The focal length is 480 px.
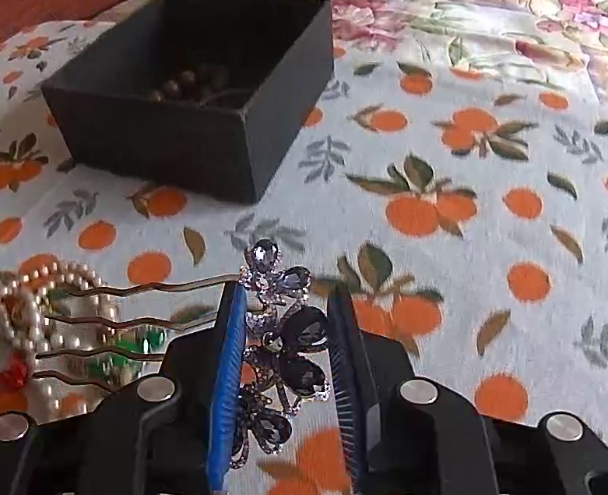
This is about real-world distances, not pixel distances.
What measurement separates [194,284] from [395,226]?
95 mm

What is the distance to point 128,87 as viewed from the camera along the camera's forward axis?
285 millimetres

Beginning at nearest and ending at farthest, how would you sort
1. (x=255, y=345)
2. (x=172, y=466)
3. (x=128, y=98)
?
(x=172, y=466) < (x=255, y=345) < (x=128, y=98)

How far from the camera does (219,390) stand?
8.5 centimetres

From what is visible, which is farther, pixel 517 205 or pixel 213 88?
pixel 213 88

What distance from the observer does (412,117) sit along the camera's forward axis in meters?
0.272

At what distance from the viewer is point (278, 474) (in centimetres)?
15.4

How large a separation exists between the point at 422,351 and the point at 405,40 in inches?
35.33

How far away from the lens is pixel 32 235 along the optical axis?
0.230 metres

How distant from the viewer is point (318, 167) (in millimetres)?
250

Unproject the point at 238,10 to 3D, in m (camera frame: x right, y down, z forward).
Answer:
(-0.042, -0.152, 0.281)

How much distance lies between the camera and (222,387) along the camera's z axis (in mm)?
86

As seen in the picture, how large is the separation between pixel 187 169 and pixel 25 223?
0.334 ft

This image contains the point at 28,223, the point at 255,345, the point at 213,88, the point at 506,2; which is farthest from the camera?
the point at 506,2

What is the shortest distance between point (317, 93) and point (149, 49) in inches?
4.82

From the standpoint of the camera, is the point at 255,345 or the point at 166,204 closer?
the point at 255,345

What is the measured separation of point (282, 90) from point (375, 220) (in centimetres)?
7.7

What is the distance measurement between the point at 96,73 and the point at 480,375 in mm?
260

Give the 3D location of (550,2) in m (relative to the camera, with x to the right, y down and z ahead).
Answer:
(0.679, -0.631, 1.046)

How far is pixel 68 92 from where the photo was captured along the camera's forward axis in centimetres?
21.7

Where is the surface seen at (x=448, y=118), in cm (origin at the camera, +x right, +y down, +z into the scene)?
(8.7, -7.5, 26.9)

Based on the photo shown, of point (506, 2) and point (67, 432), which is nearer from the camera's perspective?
point (67, 432)

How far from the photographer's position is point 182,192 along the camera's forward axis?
0.799 feet
